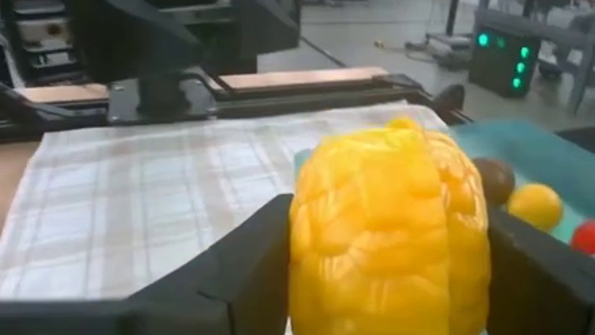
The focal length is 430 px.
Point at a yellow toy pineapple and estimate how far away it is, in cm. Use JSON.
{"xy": [390, 264], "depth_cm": 7.8}
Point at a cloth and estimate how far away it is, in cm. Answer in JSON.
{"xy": [133, 195], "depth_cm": 38.9}
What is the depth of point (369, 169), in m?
0.09
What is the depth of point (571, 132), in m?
2.84
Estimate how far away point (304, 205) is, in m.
0.09
